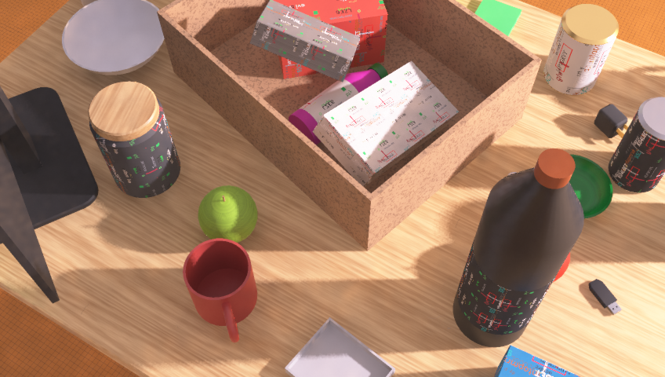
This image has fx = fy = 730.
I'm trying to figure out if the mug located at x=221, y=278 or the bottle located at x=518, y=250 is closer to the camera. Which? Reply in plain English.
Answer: I'd say the bottle.
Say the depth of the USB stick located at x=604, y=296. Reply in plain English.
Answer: The depth is 87cm.
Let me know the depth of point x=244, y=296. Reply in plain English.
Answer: About 82cm from the camera.
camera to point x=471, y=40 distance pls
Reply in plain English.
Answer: About 98cm.
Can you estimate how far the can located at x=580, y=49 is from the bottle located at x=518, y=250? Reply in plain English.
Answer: I'd say 42cm.
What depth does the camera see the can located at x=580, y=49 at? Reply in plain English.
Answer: About 96cm.
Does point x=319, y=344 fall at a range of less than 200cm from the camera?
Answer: yep
